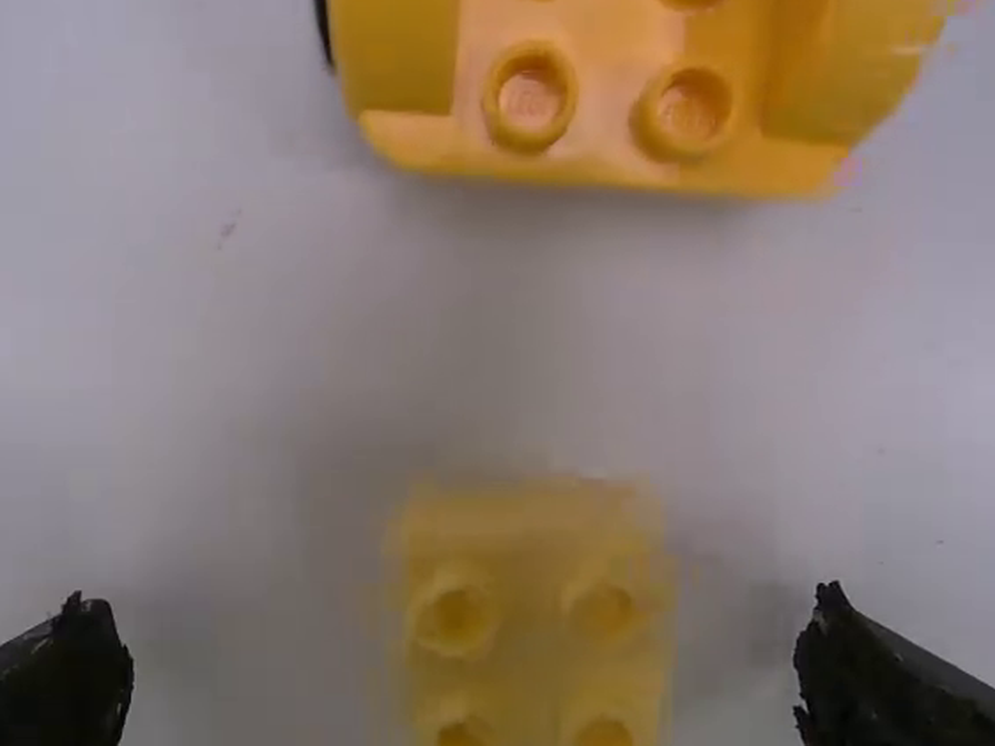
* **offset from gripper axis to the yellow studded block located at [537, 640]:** Right by 1 centimeter / up by 1 centimeter.
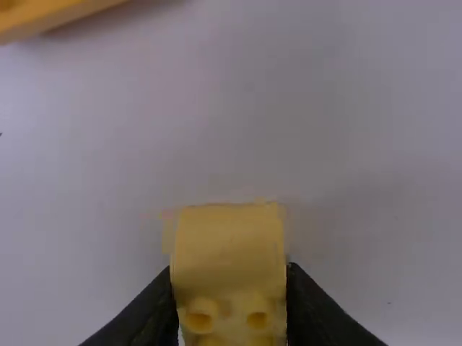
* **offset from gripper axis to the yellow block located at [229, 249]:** Left by 0 centimeters / up by 2 centimeters.
